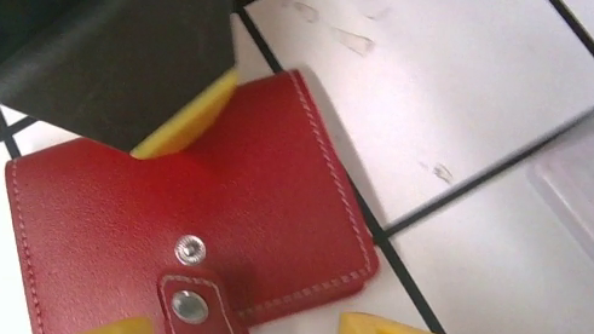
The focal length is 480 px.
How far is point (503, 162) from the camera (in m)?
0.162
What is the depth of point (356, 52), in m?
0.174
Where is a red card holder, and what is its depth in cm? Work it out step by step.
Location: (271, 196)
Endpoints: (26, 296), (353, 189)
Size in the image = sqrt((353 - 26)**2 + (296 - 189)**2) = 344 px
True size ~ 10.5 cm
Distance = focal length * true size / size in the image = 480 * 10.5 / 344 = 14.7 cm
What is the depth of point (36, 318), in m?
0.143
